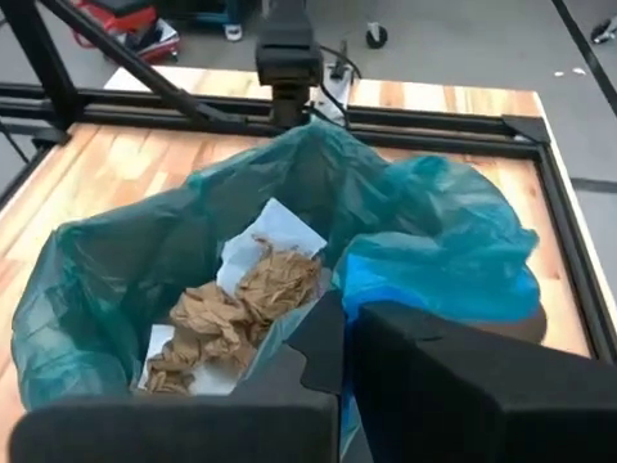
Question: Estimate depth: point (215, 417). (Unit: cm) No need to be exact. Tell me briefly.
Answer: Around 3 cm.

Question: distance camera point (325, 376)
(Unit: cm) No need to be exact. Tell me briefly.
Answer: Somewhere near 6 cm.

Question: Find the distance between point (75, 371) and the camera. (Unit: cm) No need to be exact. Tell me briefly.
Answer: Around 19 cm.

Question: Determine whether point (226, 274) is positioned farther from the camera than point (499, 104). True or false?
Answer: False

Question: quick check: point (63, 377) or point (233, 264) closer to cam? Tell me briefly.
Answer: I'd say point (63, 377).

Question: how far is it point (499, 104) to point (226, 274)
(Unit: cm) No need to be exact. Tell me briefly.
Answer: Roughly 61 cm.

